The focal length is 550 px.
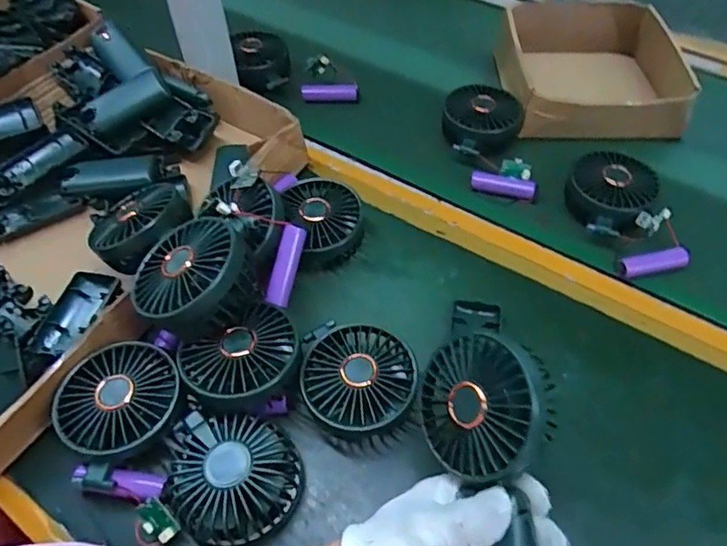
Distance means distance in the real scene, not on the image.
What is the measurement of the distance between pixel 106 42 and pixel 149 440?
1.481 ft

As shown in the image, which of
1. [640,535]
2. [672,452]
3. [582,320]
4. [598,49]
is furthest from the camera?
[598,49]

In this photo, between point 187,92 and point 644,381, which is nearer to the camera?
point 644,381

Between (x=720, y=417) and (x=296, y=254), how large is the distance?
0.361 meters

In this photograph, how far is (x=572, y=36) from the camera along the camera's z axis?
736 millimetres

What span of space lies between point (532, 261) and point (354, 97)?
314 mm

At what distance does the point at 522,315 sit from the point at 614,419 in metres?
0.110

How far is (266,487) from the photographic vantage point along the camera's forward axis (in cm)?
37.7

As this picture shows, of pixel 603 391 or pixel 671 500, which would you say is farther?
pixel 603 391

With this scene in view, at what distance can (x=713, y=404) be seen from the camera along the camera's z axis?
43.0 centimetres

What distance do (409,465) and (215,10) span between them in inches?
18.90

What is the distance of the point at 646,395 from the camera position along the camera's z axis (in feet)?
1.435

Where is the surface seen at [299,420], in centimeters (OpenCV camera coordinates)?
(-5.0, 11.6, 43.7)

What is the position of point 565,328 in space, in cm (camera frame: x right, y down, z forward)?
(17.6, 4.8, 47.2)

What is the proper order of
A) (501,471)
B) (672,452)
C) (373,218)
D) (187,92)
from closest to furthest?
1. (501,471)
2. (672,452)
3. (373,218)
4. (187,92)

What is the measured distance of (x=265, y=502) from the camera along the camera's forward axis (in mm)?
373

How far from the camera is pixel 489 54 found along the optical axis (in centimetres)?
73.4

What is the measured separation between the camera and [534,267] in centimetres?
50.5

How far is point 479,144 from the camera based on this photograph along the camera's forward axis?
0.596m

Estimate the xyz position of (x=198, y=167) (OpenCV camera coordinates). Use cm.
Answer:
(-17.4, -11.1, 59.1)

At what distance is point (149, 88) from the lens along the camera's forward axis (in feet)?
1.906

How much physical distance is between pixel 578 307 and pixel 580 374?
0.220 ft

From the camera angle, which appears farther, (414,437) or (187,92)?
(187,92)
